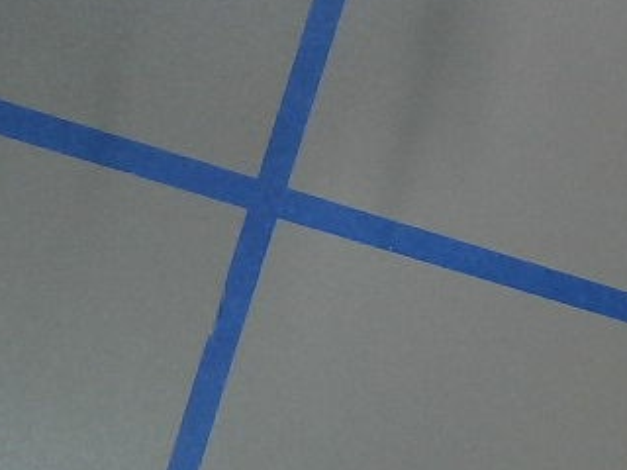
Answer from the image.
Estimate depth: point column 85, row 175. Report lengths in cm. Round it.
27 centimetres
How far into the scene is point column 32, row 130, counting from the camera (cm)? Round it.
26 centimetres
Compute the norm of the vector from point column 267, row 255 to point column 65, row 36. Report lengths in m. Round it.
0.09 metres
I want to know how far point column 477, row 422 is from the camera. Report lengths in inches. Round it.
12 inches
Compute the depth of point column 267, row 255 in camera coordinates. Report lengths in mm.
287 millimetres
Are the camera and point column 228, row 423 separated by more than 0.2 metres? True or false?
true
